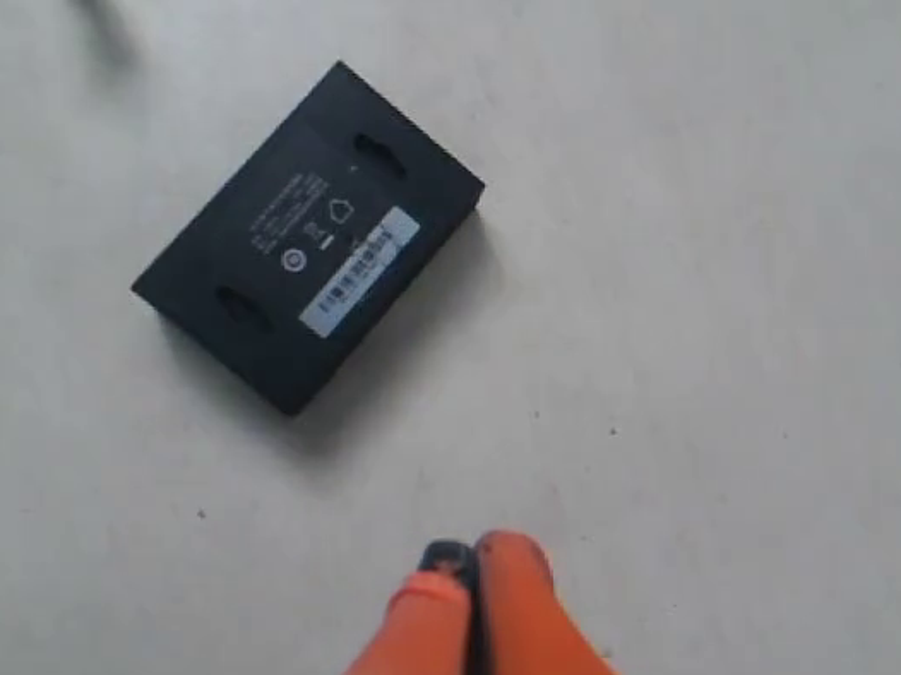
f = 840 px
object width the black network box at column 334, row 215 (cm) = 5.1
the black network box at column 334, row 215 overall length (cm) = 7.9
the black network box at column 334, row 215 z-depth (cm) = 21.9
